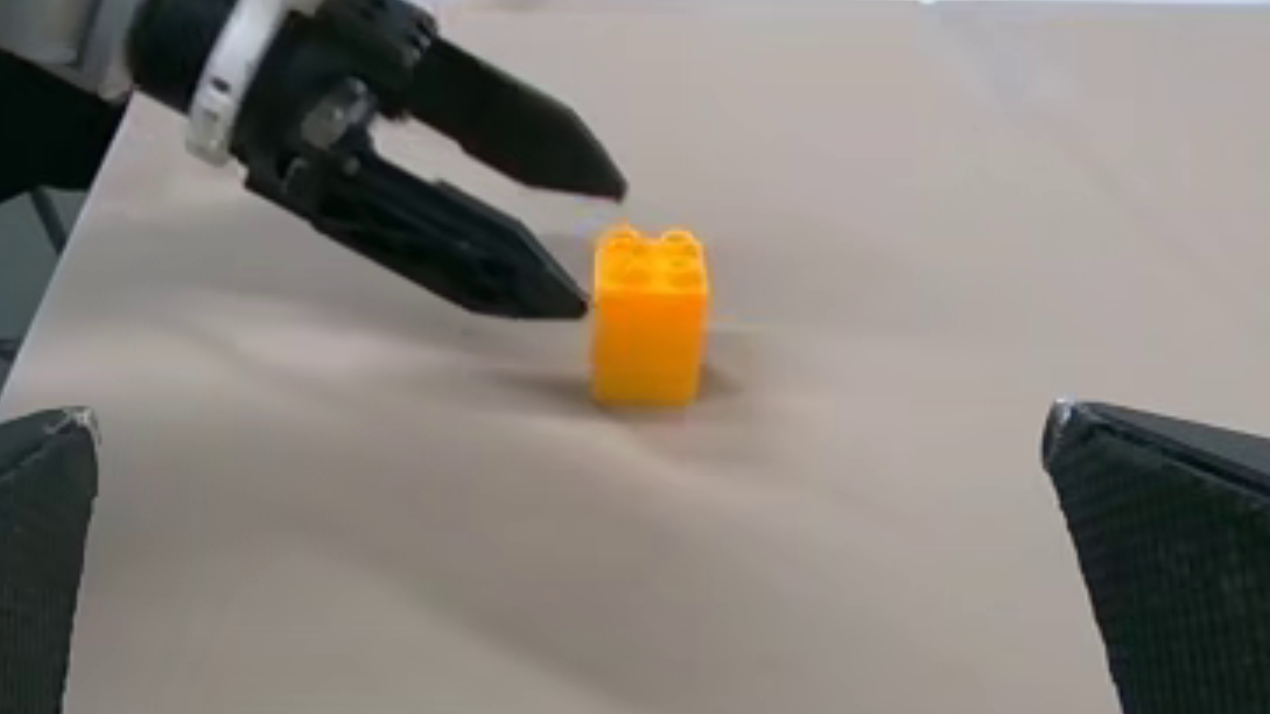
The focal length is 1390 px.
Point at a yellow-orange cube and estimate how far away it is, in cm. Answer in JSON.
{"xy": [652, 281], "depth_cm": 36.5}
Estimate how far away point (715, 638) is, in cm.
30.3
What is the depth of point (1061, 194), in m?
0.514
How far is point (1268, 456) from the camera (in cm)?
8.1
